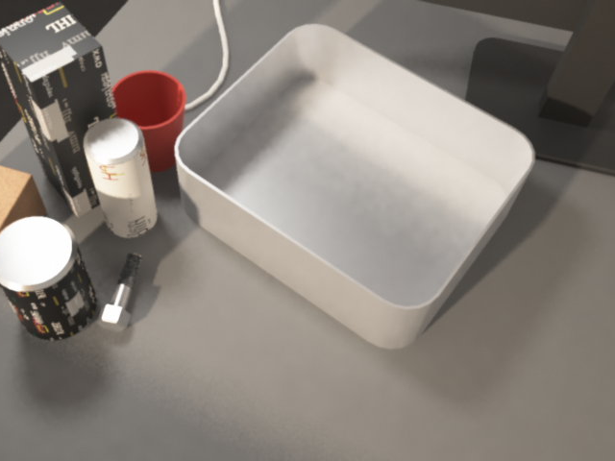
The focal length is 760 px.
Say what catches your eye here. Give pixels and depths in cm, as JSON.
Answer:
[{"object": "bolt", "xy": [117, 306], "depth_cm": 70.7}, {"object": "can", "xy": [43, 277], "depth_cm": 62.4}, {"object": "cup", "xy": [153, 108], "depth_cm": 81.6}]

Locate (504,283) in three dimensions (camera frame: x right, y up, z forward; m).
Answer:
(0.198, -0.054, 0.778)

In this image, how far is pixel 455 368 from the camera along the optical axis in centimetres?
72.6

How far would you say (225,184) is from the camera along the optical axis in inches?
32.06

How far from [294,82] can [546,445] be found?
1.564 ft

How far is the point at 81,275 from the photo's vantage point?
66.3 cm

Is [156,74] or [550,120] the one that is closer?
[156,74]

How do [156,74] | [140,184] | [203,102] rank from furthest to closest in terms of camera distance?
1. [203,102]
2. [156,74]
3. [140,184]

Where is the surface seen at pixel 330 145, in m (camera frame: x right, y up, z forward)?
(0.025, 0.094, 0.851)

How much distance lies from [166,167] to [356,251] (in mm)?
224

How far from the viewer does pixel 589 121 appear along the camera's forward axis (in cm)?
87.1

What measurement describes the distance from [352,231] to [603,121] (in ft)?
1.08

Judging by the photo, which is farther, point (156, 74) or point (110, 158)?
point (156, 74)

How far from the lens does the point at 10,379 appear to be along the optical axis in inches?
27.12

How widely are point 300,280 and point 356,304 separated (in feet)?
0.22

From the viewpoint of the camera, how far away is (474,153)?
829 mm

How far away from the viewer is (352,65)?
2.789 ft

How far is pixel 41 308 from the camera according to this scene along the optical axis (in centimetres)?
65.0
